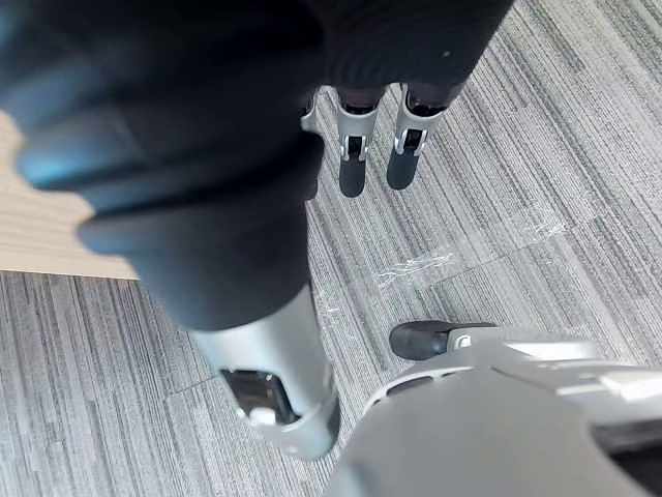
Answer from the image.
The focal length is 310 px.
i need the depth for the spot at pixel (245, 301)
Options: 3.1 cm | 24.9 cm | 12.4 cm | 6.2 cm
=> 6.2 cm
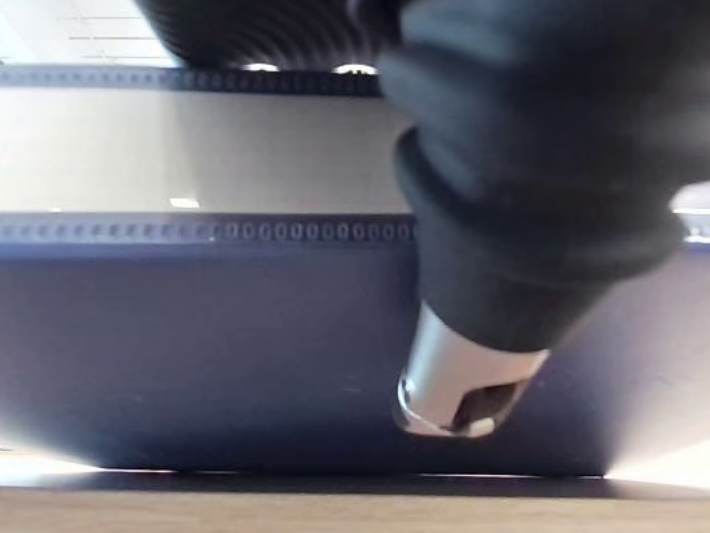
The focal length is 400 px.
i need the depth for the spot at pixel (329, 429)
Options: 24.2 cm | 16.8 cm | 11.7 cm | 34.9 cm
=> 16.8 cm
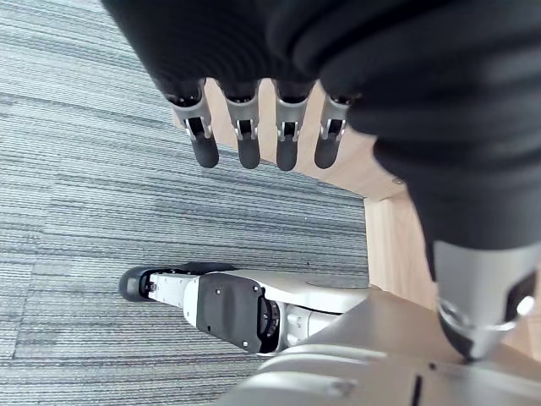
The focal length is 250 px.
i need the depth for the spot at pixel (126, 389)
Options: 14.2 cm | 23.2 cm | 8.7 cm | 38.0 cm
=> 38.0 cm
